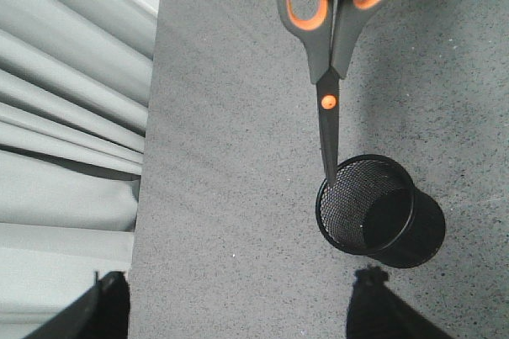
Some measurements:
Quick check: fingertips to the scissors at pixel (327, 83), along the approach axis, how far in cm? 18.6 cm
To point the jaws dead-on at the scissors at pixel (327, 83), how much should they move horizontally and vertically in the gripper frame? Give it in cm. 6.1 cm to the right and 3.8 cm up
